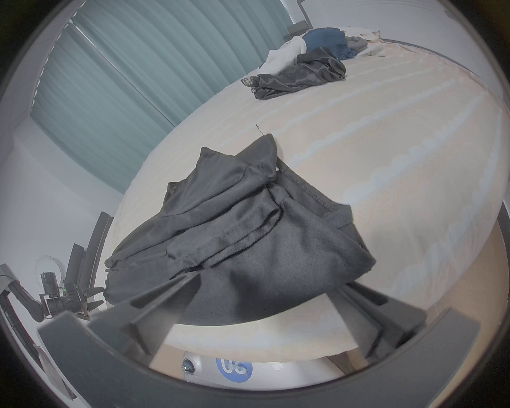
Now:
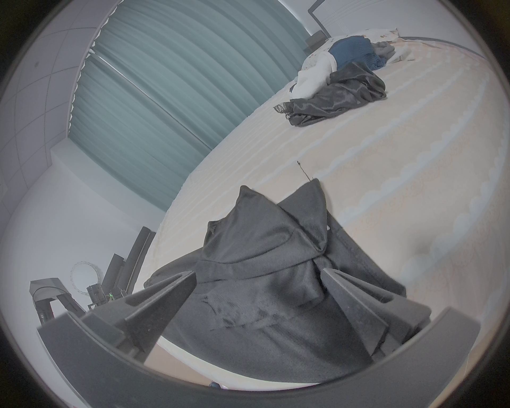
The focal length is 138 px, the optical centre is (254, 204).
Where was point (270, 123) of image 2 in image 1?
[236, 98]
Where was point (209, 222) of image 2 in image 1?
[169, 183]
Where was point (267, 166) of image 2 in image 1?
[228, 132]
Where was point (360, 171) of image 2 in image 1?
[309, 128]
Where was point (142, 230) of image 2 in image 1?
[101, 216]
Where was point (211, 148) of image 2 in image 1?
[175, 125]
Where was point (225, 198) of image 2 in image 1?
[186, 164]
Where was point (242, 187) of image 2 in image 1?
[203, 148]
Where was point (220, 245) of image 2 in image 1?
[180, 201]
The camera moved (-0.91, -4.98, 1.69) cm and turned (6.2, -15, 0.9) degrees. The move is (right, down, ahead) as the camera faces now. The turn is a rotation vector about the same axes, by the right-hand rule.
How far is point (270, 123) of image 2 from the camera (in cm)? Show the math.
Match in image 1: (236, 98)
Lens distortion: too large to triangulate
Depth by eye ≈ 47.7 cm
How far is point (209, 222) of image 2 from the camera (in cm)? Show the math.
Match in image 1: (169, 183)
Lens distortion: too large to triangulate
Depth by eye ≈ 28.2 cm
